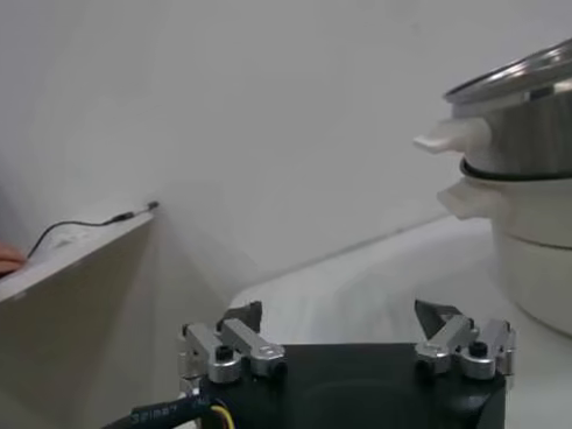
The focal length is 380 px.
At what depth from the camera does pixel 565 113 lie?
21.8 cm

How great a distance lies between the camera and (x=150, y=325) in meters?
0.836

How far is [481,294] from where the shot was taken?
40.9 centimetres

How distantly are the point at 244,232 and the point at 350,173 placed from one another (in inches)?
9.13

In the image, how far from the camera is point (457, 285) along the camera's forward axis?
1.478ft

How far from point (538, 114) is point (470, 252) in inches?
12.73

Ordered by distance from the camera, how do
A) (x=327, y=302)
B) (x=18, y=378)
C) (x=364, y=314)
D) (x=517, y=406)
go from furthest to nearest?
(x=18, y=378), (x=327, y=302), (x=364, y=314), (x=517, y=406)

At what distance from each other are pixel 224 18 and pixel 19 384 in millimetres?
932

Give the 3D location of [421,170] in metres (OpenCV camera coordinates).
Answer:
(0.241, -0.078, 0.665)

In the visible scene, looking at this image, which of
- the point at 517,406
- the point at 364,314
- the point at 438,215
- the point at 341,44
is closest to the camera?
the point at 517,406

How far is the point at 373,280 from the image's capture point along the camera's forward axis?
560 millimetres

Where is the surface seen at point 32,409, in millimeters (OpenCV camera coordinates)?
(-601, 463, 953)

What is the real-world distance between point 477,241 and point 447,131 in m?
0.296

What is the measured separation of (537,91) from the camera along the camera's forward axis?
22.6 centimetres

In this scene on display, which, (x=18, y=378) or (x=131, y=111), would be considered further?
(x=18, y=378)

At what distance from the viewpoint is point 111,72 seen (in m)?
0.701

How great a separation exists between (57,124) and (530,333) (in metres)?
0.813

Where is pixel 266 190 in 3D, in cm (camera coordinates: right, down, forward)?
(-3.5, -4.4, 71.7)

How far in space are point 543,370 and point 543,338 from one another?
3.7cm

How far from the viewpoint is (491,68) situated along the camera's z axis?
60.2 cm

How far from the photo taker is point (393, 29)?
0.610m

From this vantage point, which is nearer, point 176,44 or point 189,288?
point 176,44

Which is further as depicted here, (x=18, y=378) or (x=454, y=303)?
(x=18, y=378)
